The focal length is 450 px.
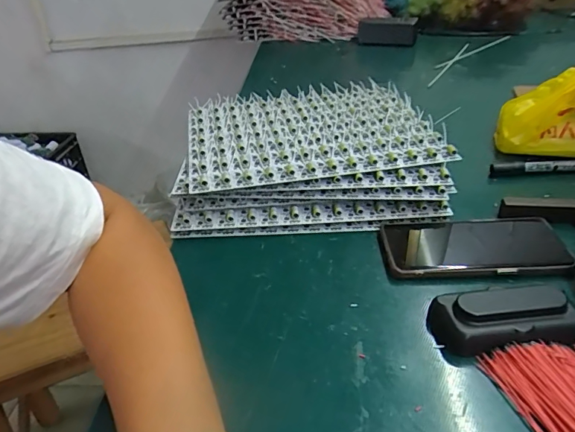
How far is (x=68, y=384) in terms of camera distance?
1.12m

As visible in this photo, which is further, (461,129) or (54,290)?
(461,129)

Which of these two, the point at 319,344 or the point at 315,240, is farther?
the point at 315,240

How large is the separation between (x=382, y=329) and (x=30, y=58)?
4.958 feet

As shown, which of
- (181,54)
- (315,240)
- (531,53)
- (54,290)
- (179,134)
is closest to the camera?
(54,290)

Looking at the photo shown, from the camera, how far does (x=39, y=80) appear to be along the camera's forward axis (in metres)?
1.46

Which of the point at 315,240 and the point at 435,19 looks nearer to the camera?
the point at 315,240

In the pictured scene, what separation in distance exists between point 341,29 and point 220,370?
2.980 ft

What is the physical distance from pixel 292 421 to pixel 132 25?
1.32m

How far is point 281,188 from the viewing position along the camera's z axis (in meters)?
0.46

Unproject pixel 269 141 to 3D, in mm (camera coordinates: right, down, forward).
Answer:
(-22, -89, 531)

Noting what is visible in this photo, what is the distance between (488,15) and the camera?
36.72 inches

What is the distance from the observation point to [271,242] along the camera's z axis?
45.3 centimetres

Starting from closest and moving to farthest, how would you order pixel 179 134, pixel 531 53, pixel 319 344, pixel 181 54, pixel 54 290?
pixel 54 290, pixel 319 344, pixel 531 53, pixel 181 54, pixel 179 134

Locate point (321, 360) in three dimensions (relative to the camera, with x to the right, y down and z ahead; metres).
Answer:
(0.025, 0.107, 0.333)

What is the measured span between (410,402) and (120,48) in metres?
1.38

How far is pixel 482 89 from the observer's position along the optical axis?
3.041 feet

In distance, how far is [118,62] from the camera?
4.598 feet

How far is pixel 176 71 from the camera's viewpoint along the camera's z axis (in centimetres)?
135.4

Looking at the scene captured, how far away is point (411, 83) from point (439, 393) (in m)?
0.63

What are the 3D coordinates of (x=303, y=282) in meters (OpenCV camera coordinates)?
(0.014, 0.060, 0.401)

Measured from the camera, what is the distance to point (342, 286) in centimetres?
39.4

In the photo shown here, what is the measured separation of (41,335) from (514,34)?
40.10 inches
